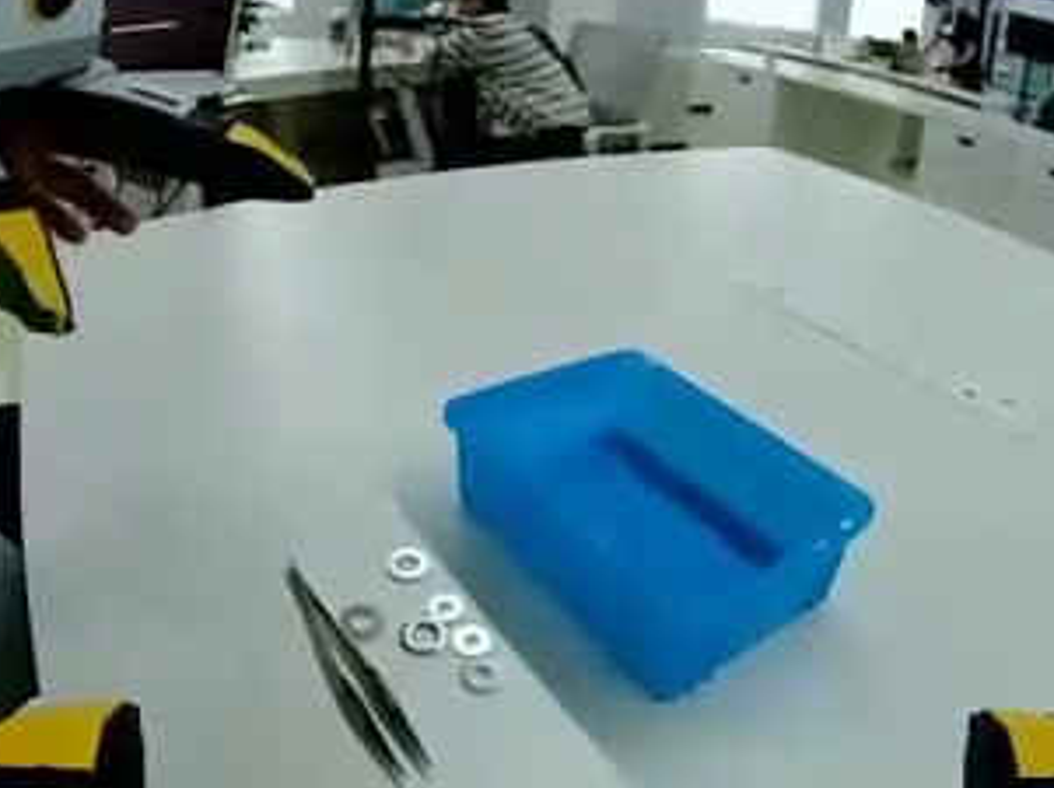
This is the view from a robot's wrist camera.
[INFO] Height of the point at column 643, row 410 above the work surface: 2.5 centimeters.
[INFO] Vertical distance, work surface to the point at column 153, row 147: 17.9 centimeters.
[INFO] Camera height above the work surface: 23.5 centimeters.
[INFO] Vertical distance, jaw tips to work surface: 11.9 centimeters.
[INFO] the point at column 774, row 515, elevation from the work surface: 2.0 centimeters.
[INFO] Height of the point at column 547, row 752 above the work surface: 0.0 centimeters.
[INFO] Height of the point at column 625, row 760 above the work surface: 0.0 centimeters.
